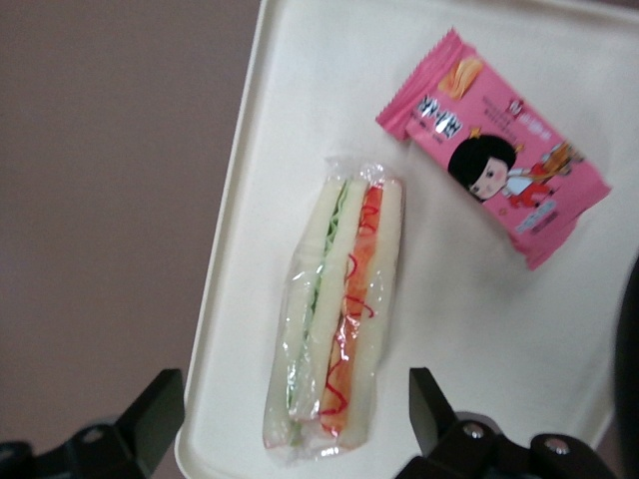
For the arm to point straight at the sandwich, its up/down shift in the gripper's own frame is 0.6 cm up.
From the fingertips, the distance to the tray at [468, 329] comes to 13.5 cm.
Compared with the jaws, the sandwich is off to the right.
